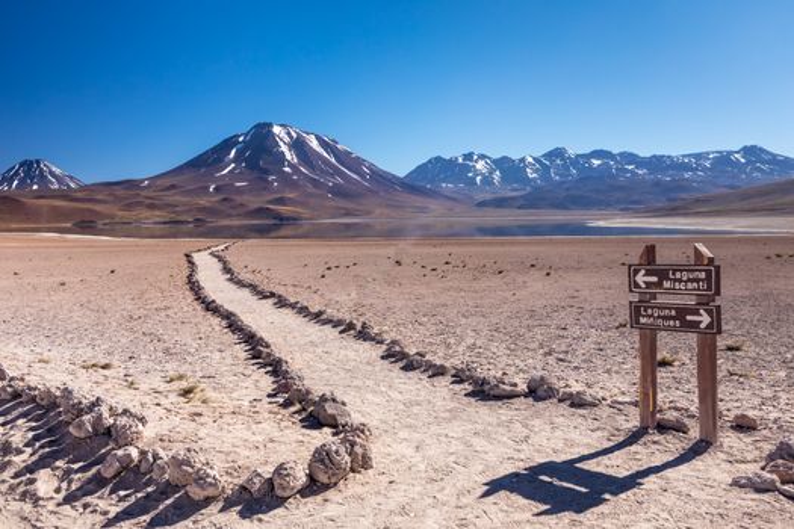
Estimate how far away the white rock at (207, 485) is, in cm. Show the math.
Edges: (185, 487), (225, 487)
Real size ≈ 34.2 cm
Size in pixels = 225 - 185 = 40 px
Focal length ≈ 700 px
Depth = focal length × real size / size in pixels = 700 × 34.2 / 40 = 598.5 cm
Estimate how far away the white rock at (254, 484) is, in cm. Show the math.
Edges: (240, 484), (271, 484)
Real size ≈ 27.3 cm
Size in pixels = 271 - 240 = 31 px
Depth = focal length × real size / size in pixels = 700 × 27.3 / 31 = 616.5 cm
